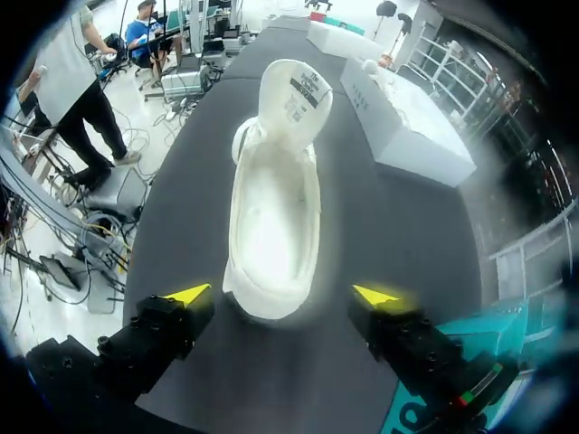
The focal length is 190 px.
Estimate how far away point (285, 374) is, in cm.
16.8
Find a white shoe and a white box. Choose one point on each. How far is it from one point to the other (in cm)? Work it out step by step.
White shoe: pixel (280, 130), depth: about 17.7 cm
White box: pixel (411, 136), depth: about 25.0 cm
Offset across the image: about 22.5 cm
Depth offset = 25.0 - 17.7 = 7.3 cm
Distance = sqrt(offset across the image^2 + depth offset^2) = sqrt(22.5^2 + 7.3^2) = 23.7 cm
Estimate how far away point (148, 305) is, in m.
0.062
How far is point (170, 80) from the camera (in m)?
1.202
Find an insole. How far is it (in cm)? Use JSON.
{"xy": [264, 205], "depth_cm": 15.8}
